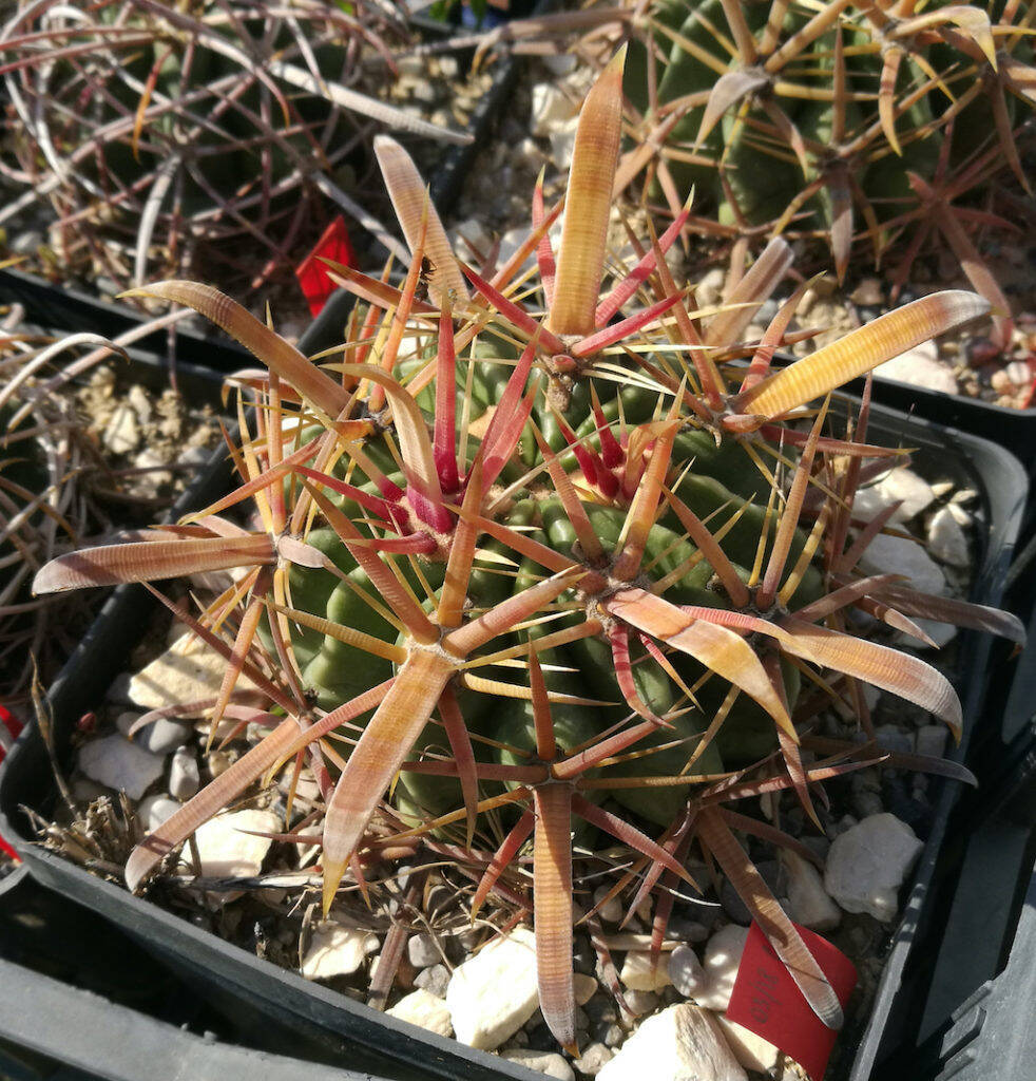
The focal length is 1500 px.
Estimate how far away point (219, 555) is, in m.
0.170
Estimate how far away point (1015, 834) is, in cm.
20.9
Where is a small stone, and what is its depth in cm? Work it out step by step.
Position in the image: (181, 676)
Edges: (129, 689), (226, 664)
Size in the image = √((226 - 129)² + (689 - 664)²) = 100 px
Actual size ≈ 1.5 cm
Distance = focal length × actual size / size in the image = 1500 × 1.5 / 100 = 22.5 cm
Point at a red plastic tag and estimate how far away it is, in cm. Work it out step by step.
Position in the image: (319, 269)
Edges: (309, 311), (343, 217)
Size in the image = √((343 - 309)² + (311 - 217)²) = 100 px
Actual size ≈ 1.6 cm
Distance = focal length × actual size / size in the image = 1500 × 1.6 / 100 = 24.0 cm
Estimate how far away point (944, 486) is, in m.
0.240
